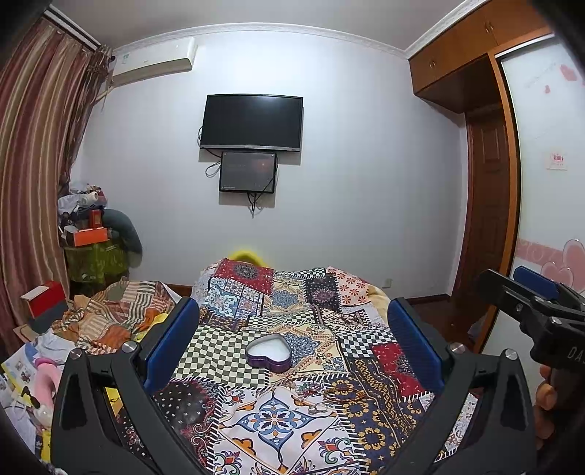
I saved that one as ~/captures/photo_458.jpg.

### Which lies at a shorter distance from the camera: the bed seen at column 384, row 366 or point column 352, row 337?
The bed seen at column 384, row 366.

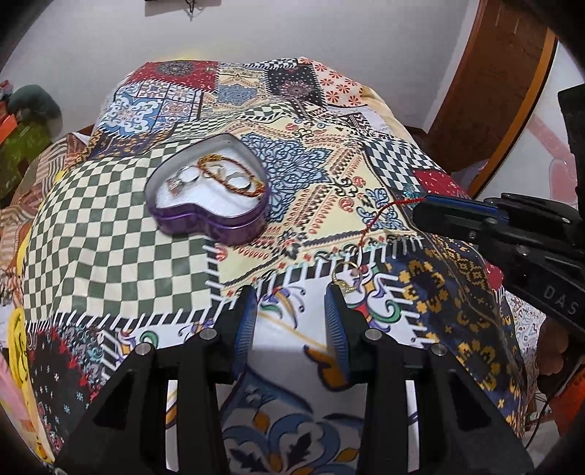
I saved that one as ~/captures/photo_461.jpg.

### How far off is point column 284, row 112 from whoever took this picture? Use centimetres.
29.7 centimeters.

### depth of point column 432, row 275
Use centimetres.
14.2 centimeters.

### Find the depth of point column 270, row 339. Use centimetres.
10.8 centimeters.

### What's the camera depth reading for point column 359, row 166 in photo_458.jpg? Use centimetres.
168.4 centimeters.

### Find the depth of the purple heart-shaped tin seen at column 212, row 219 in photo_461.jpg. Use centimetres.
14.8 centimeters.

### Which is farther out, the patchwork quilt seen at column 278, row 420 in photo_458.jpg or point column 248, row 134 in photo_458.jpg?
Point column 248, row 134 in photo_458.jpg.

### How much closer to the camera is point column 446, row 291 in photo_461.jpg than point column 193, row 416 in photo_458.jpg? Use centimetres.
11.8 centimeters.

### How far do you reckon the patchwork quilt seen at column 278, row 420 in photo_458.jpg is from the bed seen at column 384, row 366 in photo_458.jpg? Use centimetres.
29.5 centimeters.

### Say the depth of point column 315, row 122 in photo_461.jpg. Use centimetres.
28.1 centimeters.

